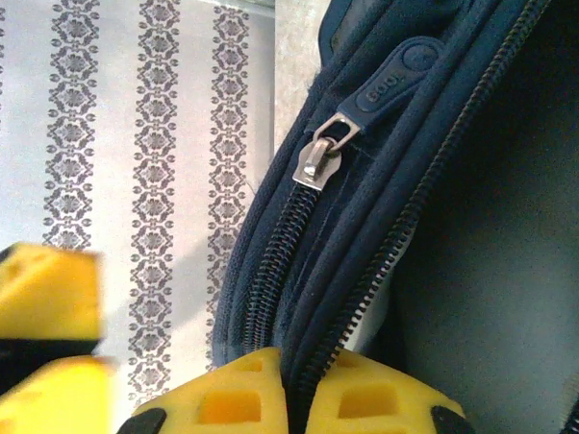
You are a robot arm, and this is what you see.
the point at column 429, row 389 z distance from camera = 6.9 centimetres
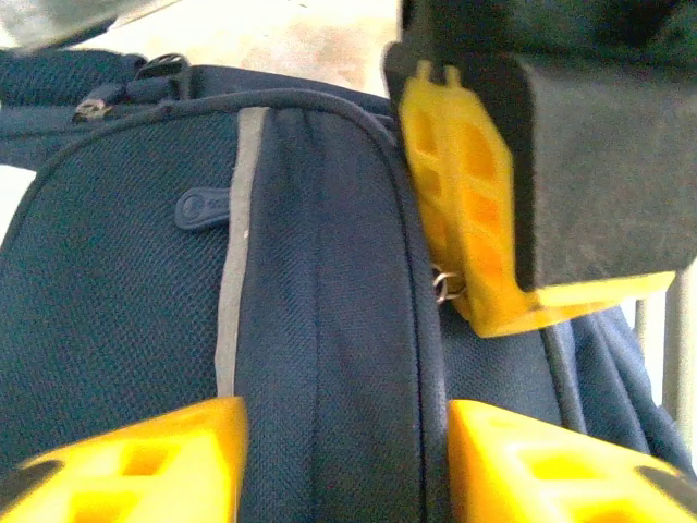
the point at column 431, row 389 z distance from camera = 9.0 centimetres
